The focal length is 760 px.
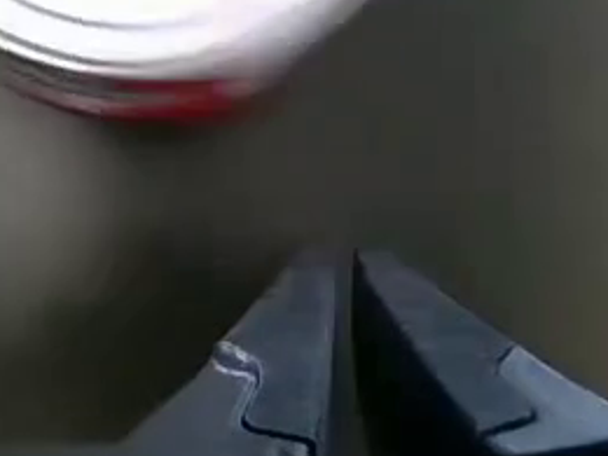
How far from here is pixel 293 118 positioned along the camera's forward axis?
13.6cm

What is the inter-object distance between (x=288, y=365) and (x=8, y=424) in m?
0.072

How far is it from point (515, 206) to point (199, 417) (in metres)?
0.097

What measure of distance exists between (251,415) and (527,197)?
97 mm

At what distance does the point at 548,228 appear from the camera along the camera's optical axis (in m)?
0.145

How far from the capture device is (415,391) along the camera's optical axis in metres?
0.075

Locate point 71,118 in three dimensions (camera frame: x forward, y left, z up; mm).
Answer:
(128, 40, 19)

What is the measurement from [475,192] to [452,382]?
0.260 ft

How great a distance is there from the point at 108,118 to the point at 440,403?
3.30 inches

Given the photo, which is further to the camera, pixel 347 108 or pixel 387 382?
pixel 347 108

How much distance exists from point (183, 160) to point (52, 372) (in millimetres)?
41

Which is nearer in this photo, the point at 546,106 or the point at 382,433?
the point at 382,433

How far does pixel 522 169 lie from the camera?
0.145 metres

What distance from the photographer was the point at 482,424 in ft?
0.203

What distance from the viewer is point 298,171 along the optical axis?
0.446ft

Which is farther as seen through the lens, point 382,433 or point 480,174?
point 480,174

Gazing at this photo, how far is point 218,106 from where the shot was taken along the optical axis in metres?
0.128

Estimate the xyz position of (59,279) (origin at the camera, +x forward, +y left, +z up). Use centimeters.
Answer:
(12.6, 4.1, -0.8)

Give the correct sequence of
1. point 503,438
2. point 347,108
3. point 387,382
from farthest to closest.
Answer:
point 347,108 > point 387,382 > point 503,438

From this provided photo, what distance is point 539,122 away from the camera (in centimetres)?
14.7

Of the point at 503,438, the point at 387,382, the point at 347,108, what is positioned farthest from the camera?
the point at 347,108

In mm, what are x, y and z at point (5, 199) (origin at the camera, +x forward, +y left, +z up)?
(125, 50, 5)

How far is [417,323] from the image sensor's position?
0.081 meters
